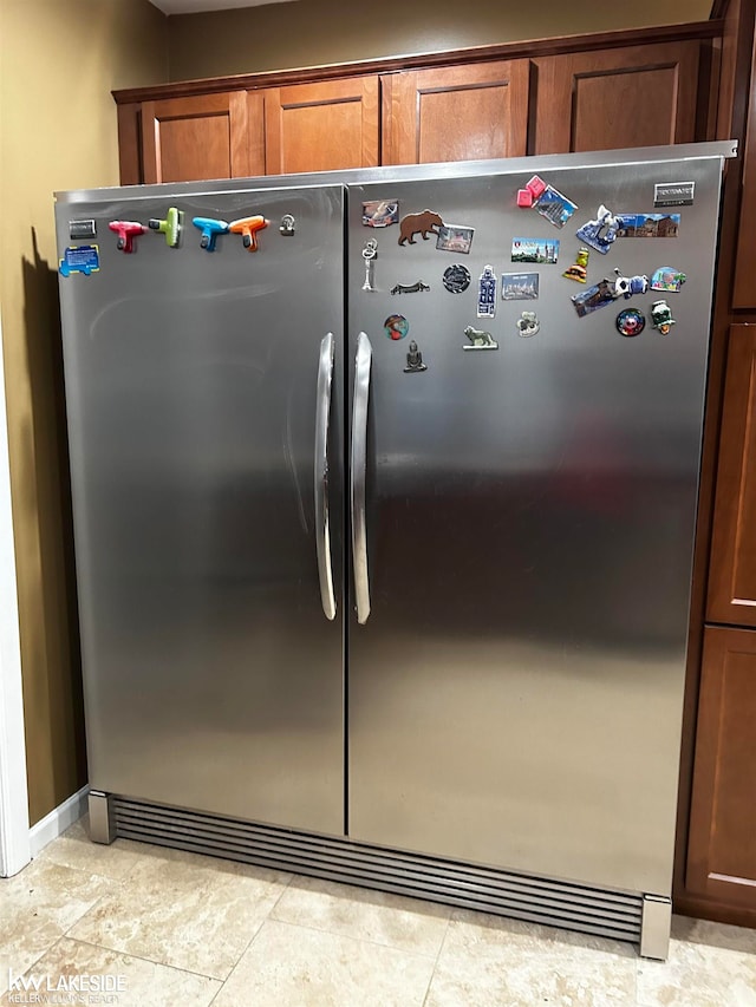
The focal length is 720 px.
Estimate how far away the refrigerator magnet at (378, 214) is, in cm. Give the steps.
Edge pixels: (362, 214), (399, 214)
True span ~ 8.2 cm
Apparent span = 399 - 362 = 37 px
Distance from the camera = focal length * true span / apparent span = 720 * 8.2 / 37 = 159.6 cm
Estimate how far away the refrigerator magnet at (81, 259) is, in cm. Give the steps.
Edge pixels: (59, 261), (99, 261)
True span ~ 10.1 cm
Apparent span = 99 - 59 = 40 px
Distance from the camera = focal length * true span / apparent span = 720 * 10.1 / 40 = 181.8 cm
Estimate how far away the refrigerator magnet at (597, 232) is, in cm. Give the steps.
Edge pixels: (616, 216), (586, 247)
True span ~ 8.7 cm
Apparent span = sqrt((616 - 586)**2 + (247 - 216)**2) = 43 px
Distance from the camera = focal length * true span / apparent span = 720 * 8.7 / 43 = 145.7 cm
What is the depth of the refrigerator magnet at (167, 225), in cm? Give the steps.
Edge pixels: (172, 207), (172, 248)
True span ~ 9.8 cm
Apparent span = 248 - 207 = 41 px
Distance from the camera = focal length * true span / apparent span = 720 * 9.8 / 41 = 172.1 cm
